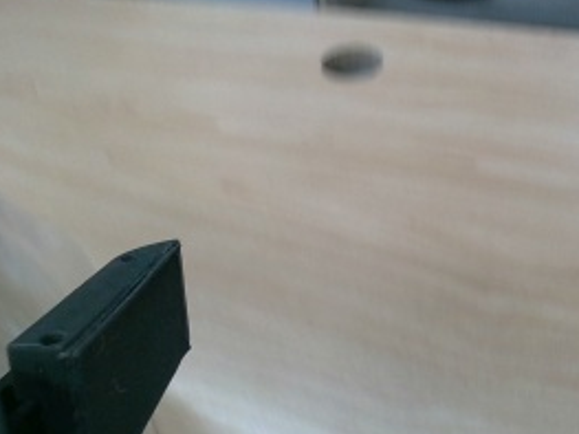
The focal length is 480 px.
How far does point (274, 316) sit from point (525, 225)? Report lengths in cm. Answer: 13.5 cm
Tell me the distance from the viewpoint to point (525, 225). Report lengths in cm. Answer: 23.5 cm
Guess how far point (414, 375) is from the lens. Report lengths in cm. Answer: 19.3 cm
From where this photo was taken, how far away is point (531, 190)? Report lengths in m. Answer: 0.252 m
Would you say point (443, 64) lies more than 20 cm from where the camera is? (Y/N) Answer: Y
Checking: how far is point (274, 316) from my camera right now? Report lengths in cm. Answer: 22.5 cm
